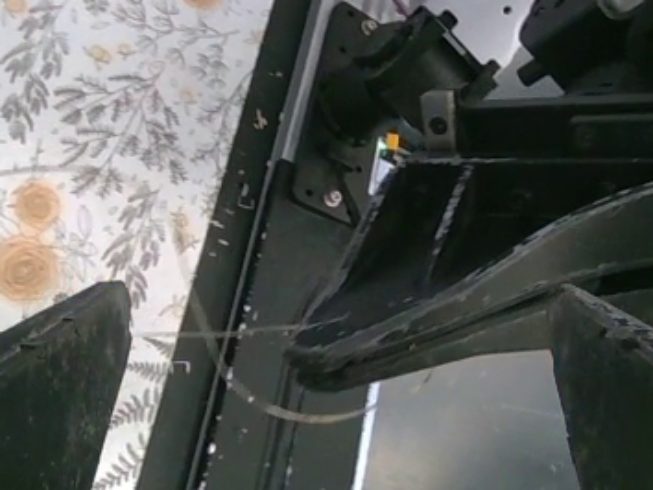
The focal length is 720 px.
Q: Tell me: point column 620, row 349 or point column 537, row 304, which is nearer the camera?
A: point column 620, row 349
Q: What depth would a depth sensor at the camera report for point column 279, row 450 (inches)?
A: 20.5
Q: Who is nearer to the camera, point column 94, row 268 or point column 386, row 15?
A: point column 94, row 268
Q: Say the depth of point column 401, row 70. Measure in inches.
A: 19.2
Q: Estimate depth: point column 48, row 24. Measure in inches.
A: 19.2
Q: I'm wondering how far point column 48, row 24 is from point column 620, row 349. Measure in inches.
A: 18.7
